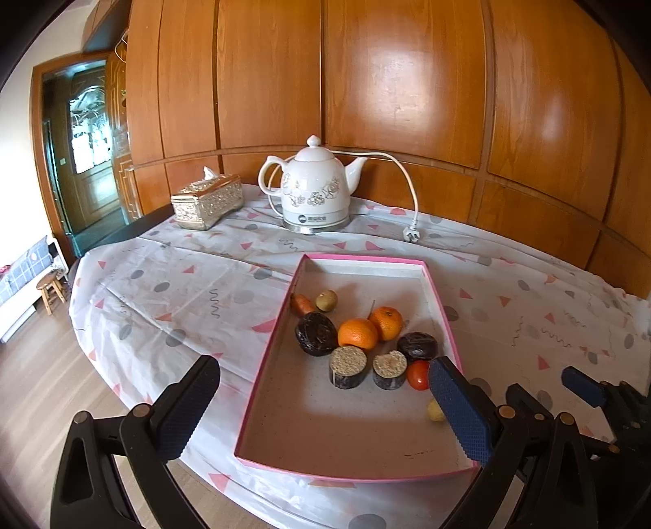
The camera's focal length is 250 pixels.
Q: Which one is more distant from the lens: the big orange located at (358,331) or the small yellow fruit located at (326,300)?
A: The small yellow fruit.
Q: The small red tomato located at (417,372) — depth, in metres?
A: Approximately 0.211 m.
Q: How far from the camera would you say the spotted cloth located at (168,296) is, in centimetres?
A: Approximately 34.5 cm.
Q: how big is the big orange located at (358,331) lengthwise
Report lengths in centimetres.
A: Approximately 4.0 cm.
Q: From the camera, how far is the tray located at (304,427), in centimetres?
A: Approximately 19.2 cm.
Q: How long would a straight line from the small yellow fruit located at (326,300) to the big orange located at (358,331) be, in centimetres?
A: Approximately 7.5 cm.
